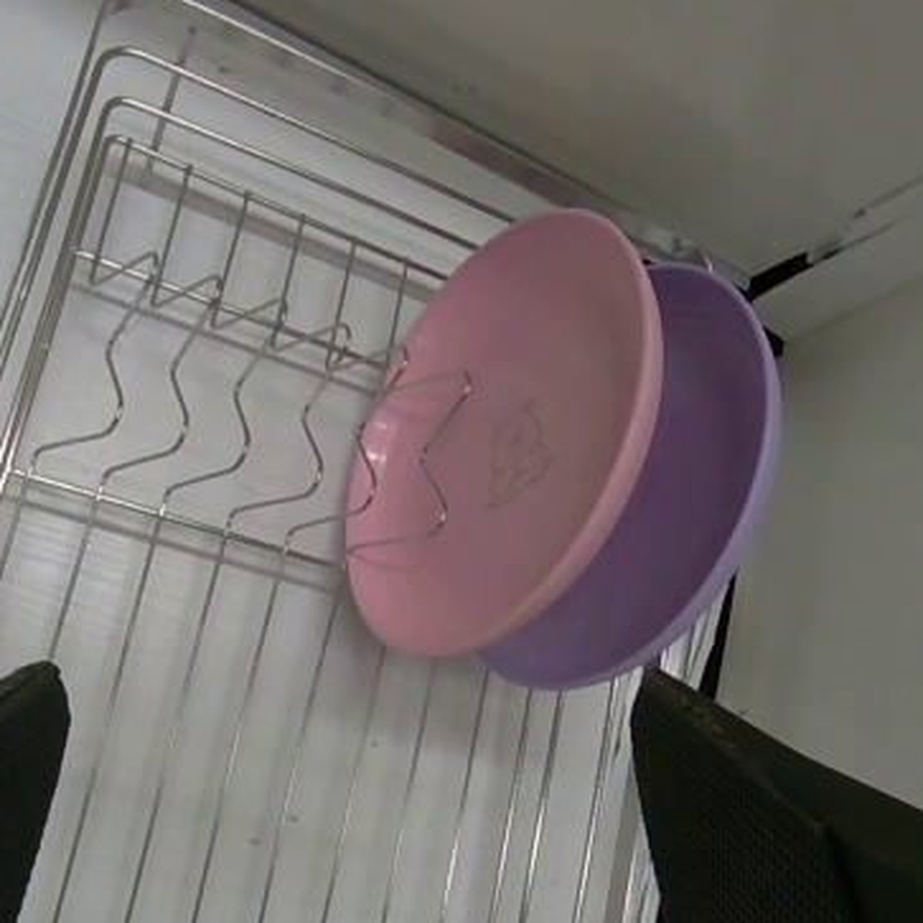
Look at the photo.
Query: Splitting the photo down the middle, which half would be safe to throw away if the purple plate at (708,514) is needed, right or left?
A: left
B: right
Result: A: left
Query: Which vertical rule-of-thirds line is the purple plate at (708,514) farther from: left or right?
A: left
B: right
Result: A: left
